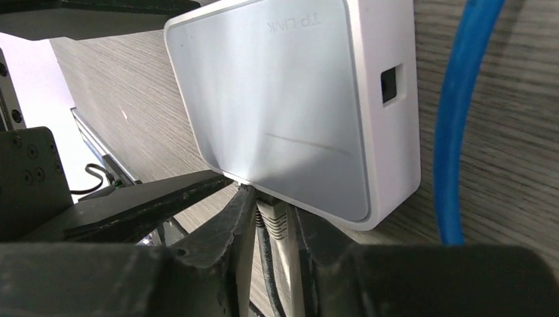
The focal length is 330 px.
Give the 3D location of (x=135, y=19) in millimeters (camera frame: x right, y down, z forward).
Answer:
(-57, -55, 127)

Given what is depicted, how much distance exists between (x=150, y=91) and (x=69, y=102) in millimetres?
513

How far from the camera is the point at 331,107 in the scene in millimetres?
82

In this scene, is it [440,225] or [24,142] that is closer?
[440,225]

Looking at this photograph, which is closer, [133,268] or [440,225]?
[133,268]

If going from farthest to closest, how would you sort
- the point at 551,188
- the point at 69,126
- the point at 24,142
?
the point at 69,126
the point at 24,142
the point at 551,188

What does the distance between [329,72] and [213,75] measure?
0.184 feet

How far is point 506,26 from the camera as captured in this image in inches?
2.62

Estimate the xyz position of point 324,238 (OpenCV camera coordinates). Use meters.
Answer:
(0.011, 0.021, 0.084)

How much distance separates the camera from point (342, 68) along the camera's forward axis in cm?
7.5

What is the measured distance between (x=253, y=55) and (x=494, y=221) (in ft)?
0.26

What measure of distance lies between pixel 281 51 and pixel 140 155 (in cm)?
31.0

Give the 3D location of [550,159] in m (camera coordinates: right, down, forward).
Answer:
(0.059, 0.000, 0.070)

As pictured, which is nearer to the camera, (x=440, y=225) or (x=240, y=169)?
(x=440, y=225)

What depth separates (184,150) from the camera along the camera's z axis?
0.796ft

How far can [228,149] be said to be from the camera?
13.4cm

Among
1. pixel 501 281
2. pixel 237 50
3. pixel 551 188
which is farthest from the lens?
pixel 237 50

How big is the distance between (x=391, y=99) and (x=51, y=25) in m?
0.12

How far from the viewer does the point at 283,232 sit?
0.14m

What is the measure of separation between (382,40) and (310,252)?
0.05 m

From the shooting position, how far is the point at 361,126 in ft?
0.26

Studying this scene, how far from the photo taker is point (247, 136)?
0.389 ft

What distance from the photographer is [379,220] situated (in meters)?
0.09
